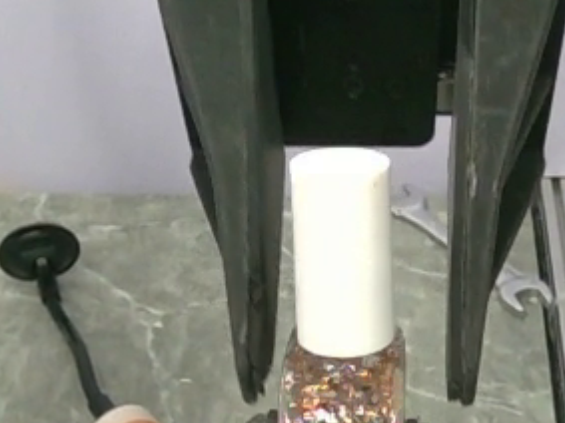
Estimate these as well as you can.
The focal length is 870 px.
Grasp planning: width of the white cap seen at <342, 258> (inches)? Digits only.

0.6

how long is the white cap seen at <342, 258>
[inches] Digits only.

1.3

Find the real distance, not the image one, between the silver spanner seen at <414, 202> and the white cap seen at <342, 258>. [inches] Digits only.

28.1

